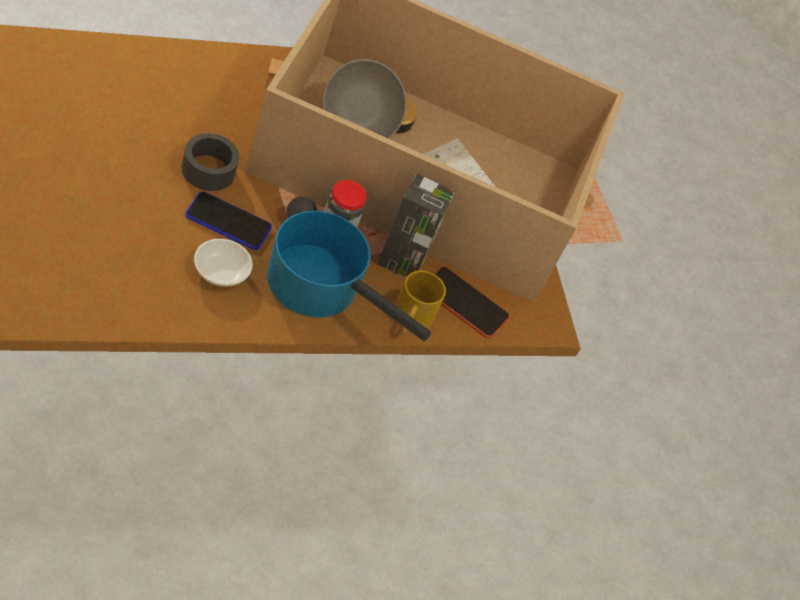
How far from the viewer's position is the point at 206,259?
2518mm

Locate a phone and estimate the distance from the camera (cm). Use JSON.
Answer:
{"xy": [471, 305], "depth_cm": 261.3}

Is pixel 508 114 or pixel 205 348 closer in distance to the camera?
pixel 205 348

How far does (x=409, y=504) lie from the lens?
3411 mm

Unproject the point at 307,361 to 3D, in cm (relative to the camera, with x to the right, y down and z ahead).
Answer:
(-23.4, 15.6, 358.8)

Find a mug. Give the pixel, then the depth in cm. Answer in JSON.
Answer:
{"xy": [421, 297], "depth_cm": 259.2}

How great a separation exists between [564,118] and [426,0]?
185.8 cm

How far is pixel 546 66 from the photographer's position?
9.061 feet

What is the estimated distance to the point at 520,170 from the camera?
113.01 inches

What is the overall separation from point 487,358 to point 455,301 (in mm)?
1156

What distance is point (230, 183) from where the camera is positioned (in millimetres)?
2644

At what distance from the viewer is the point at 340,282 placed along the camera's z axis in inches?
101.12

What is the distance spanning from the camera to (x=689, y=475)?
368.7cm

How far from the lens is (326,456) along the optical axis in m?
3.431

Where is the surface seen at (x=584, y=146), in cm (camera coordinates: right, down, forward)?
(37.4, -31.1, 287.1)

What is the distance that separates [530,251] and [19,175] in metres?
0.927

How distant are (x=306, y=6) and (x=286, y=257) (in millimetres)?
2019

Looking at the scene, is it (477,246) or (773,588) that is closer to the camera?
(477,246)

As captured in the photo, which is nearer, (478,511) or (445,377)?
(478,511)
